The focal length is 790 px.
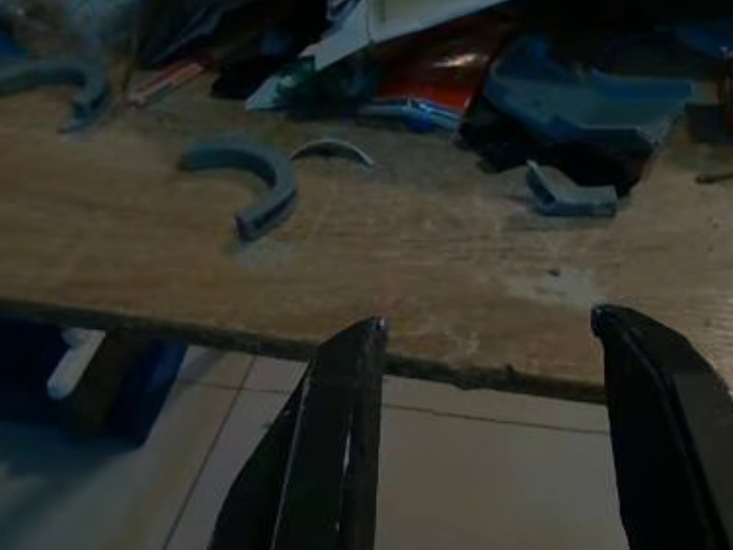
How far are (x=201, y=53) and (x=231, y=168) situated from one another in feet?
0.307

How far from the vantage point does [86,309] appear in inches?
10.58

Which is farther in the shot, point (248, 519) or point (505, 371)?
point (505, 371)

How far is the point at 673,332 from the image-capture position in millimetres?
98

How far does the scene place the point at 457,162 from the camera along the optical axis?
12.62 inches

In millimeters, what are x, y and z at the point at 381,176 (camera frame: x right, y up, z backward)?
(6, 40, -318)

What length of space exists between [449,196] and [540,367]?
3.68 inches

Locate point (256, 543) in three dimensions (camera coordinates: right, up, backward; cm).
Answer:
(-1.0, -2.4, -7.4)

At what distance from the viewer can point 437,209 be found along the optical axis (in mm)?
297

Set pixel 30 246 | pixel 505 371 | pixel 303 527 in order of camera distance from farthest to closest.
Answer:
pixel 30 246
pixel 505 371
pixel 303 527

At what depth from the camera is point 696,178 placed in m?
0.295

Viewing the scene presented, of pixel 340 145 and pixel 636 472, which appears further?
pixel 340 145

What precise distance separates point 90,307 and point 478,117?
17.2cm

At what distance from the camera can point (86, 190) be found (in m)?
0.327

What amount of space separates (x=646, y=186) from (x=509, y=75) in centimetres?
8.0

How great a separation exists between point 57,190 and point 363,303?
0.147 metres

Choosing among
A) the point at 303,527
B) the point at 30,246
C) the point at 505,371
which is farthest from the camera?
the point at 30,246

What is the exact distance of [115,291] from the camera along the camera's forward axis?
0.275 meters

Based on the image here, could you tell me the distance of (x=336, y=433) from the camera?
0.083 meters

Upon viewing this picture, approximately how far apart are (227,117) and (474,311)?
16.8cm

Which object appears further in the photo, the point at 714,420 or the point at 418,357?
the point at 418,357

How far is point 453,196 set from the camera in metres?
0.303

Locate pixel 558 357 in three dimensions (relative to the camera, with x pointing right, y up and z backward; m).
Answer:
(0.057, -0.025, -0.234)
